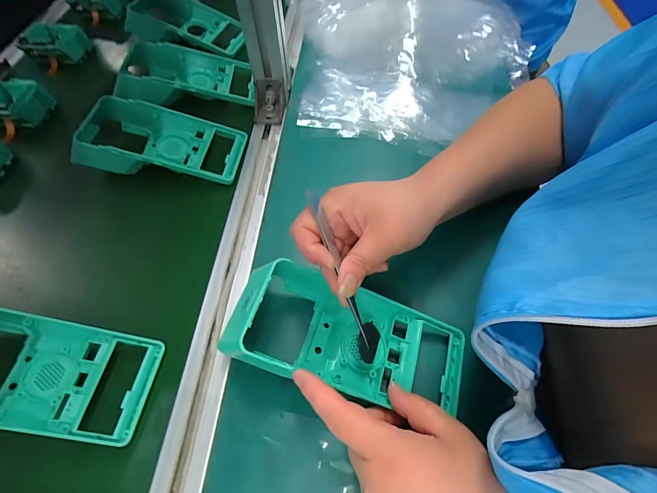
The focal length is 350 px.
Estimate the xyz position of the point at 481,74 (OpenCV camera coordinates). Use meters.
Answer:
(0.217, -0.242, 0.494)

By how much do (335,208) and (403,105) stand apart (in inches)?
10.40

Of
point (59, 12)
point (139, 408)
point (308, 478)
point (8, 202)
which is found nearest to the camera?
point (308, 478)

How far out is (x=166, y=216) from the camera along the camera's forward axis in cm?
56.6

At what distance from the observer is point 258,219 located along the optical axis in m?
0.374

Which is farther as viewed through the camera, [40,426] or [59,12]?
[59,12]

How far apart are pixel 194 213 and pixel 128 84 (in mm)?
207

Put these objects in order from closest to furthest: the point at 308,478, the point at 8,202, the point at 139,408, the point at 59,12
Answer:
the point at 308,478 < the point at 139,408 < the point at 8,202 < the point at 59,12

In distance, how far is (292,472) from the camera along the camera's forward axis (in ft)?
0.827

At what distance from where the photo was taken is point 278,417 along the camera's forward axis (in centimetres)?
27.2

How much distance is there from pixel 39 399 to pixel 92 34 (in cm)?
65.6

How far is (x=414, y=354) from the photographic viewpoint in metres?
0.279

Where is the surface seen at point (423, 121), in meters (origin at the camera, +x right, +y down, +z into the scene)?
(0.119, -0.157, 0.438)

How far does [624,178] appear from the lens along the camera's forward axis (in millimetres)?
201

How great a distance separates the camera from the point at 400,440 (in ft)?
0.656

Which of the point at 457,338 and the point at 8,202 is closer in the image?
the point at 457,338

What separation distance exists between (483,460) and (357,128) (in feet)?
1.203

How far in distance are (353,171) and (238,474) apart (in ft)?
1.114

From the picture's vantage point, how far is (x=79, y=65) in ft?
1.852

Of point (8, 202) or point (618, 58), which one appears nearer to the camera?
point (618, 58)

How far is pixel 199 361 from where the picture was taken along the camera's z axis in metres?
0.297

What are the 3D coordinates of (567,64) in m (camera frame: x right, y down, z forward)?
(0.222, -0.169, 0.324)

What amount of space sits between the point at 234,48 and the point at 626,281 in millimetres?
572
